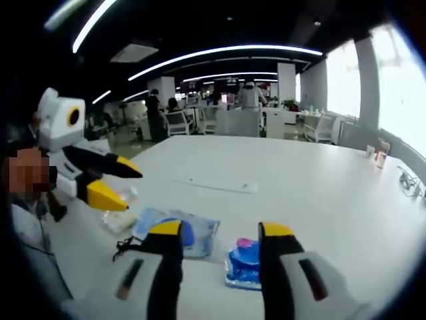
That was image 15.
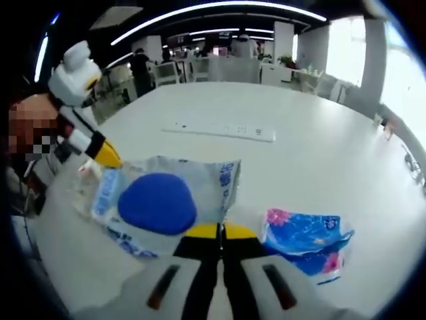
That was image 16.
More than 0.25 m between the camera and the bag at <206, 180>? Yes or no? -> No
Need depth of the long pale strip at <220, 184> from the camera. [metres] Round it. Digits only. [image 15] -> 0.5
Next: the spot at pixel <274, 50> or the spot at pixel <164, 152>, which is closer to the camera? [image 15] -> spot at pixel <164, 152>
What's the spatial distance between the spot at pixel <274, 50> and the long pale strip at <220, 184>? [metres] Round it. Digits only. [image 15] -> 4.9
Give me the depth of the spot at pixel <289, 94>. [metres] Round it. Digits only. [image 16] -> 0.6
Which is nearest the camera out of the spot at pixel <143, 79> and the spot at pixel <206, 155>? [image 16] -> spot at pixel <206, 155>
